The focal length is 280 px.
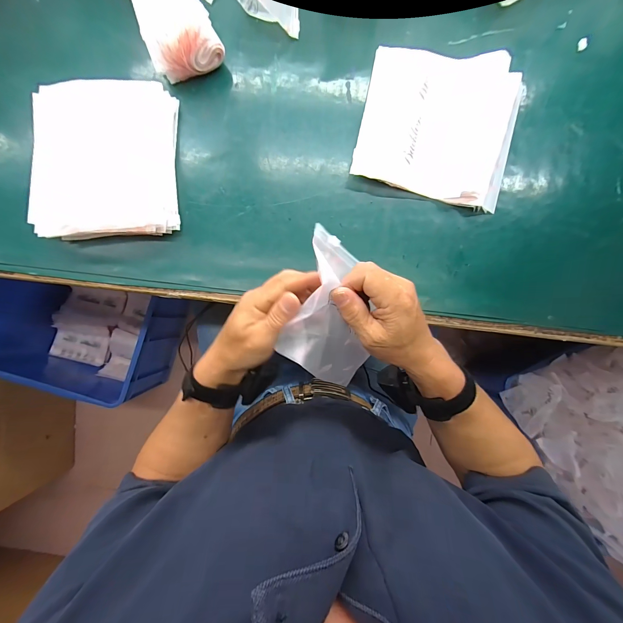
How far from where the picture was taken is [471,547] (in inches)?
8.34

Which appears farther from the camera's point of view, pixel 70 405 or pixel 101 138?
pixel 70 405

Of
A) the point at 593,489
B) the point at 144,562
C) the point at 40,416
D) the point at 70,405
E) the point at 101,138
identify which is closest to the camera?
the point at 144,562

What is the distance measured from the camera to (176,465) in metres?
0.305

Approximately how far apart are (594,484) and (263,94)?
1205mm

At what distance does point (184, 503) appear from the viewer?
24.4 centimetres

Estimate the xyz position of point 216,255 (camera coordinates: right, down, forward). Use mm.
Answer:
(-128, -76, 376)

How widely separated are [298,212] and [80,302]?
1.088 metres

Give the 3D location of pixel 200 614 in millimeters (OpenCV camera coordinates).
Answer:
(-64, 174, 160)

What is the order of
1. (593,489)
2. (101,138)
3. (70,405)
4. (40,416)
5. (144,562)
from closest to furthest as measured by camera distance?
(144,562), (101,138), (593,489), (40,416), (70,405)

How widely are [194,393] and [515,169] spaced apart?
50.7cm

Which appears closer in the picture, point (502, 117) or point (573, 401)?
point (502, 117)

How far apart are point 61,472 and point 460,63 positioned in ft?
5.421

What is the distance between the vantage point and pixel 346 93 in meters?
0.393

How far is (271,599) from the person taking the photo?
13.6 cm

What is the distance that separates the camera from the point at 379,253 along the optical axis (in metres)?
0.379

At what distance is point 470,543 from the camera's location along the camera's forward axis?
215 mm

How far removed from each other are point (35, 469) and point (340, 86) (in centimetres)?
139.8

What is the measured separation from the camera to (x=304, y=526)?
0.203 metres

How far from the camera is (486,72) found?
0.380 metres

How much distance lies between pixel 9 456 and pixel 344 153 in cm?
120.7

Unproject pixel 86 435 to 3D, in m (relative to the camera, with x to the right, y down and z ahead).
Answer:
(-0.899, 0.498, 1.116)

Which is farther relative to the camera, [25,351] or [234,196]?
[25,351]
